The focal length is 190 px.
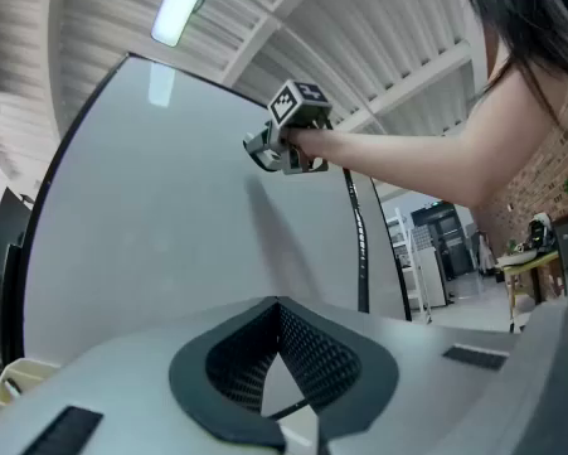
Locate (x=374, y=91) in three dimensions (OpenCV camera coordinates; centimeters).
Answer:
(122.9, -178.5, 200.1)

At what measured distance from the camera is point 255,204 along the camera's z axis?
447mm

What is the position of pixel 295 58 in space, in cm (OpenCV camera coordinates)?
(12.5, -177.8, 154.6)

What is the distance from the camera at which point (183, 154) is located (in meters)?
0.361

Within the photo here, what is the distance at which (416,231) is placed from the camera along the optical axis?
4044 mm

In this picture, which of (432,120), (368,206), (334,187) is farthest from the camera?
(432,120)

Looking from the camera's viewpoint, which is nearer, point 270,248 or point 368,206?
point 270,248

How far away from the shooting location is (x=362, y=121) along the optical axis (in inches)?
87.92

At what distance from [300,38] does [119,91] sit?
1.790m

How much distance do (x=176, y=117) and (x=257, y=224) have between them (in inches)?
12.84

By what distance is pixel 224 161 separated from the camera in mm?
427

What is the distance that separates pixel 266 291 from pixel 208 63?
2.125m

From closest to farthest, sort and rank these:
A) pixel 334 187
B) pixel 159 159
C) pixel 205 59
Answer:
pixel 159 159, pixel 334 187, pixel 205 59

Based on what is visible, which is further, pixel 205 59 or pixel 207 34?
pixel 205 59

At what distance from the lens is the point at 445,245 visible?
12.092 feet

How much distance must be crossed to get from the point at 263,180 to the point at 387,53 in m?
2.352

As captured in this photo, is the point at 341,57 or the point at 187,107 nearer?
the point at 187,107

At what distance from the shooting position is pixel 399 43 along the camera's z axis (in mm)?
1273

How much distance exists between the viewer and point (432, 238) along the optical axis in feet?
12.503

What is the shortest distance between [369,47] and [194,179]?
2.351 m

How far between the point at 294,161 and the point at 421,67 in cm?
268.6

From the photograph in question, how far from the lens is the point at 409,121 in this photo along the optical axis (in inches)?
97.78

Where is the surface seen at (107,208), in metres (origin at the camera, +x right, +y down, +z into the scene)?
(-0.290, -0.022, 0.245)
